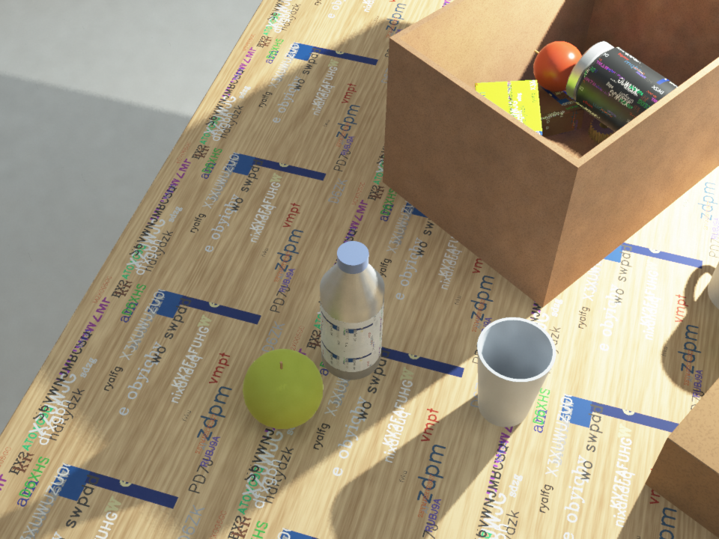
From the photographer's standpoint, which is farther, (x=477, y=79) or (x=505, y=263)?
(x=477, y=79)

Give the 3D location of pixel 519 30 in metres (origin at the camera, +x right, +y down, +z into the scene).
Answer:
(0.196, -0.293, 1.268)

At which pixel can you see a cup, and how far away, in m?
(513, 359), 1.055 m

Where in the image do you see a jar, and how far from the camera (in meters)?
[615, 85], 1.160 meters

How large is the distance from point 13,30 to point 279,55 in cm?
142.7

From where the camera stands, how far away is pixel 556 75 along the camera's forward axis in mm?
1221

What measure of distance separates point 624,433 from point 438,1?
0.732 m

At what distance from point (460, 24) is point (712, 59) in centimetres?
33.4

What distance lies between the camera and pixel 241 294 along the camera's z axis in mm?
1157

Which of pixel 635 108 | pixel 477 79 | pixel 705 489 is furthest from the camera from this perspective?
pixel 477 79

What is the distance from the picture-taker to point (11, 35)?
8.460 ft

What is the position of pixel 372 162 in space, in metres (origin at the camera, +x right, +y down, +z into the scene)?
(0.016, -0.133, 1.292)

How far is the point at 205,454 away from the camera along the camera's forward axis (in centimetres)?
102.9

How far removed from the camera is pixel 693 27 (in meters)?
1.262

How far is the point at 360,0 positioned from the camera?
1.503 metres

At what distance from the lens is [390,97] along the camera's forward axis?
1.160 meters

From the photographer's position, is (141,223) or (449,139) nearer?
(449,139)

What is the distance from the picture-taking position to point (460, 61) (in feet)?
3.989

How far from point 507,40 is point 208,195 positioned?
1.344ft
